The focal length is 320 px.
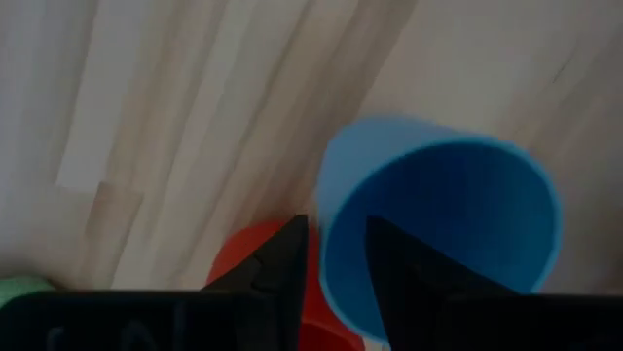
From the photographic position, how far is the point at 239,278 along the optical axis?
0.208 feet

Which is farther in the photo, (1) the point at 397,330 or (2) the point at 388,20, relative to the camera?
(2) the point at 388,20

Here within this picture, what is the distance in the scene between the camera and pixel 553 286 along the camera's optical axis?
0.782 feet

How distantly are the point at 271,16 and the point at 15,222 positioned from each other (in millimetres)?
193

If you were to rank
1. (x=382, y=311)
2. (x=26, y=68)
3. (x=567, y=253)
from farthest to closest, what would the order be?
(x=567, y=253)
(x=26, y=68)
(x=382, y=311)

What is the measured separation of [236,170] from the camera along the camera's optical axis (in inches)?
7.35

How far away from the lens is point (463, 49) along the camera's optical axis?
0.573 ft

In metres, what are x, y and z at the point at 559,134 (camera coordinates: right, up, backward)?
(0.155, 0.028, -0.197)

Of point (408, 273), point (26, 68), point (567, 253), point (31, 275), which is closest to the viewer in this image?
point (408, 273)

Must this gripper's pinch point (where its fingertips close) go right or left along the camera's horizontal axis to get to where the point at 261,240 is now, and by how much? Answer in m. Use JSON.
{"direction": "left", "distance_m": 0.039}

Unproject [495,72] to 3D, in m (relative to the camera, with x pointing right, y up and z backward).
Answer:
(0.105, 0.061, -0.180)

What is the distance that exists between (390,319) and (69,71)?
0.191 m

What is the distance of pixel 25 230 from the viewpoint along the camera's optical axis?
0.190 m

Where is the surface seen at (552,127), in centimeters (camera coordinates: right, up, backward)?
(14.9, 3.2, -19.5)

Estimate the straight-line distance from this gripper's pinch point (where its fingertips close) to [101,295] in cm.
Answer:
8.2

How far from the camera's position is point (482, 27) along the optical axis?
17.1 cm

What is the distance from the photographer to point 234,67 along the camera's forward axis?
0.551ft

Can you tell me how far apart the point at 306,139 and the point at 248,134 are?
0.033 meters

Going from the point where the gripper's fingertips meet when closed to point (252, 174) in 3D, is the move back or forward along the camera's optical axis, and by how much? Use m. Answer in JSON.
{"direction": "forward", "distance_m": 0.079}

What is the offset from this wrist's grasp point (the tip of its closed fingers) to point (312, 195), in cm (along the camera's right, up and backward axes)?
(-1.0, 0.8, -8.7)

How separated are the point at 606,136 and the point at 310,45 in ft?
0.649

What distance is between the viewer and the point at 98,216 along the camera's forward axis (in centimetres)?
19.0

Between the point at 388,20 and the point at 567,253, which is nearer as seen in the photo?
the point at 388,20

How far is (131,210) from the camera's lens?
7.49 inches

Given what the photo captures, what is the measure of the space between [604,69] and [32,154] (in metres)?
0.334

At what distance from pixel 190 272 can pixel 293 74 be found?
0.143 meters
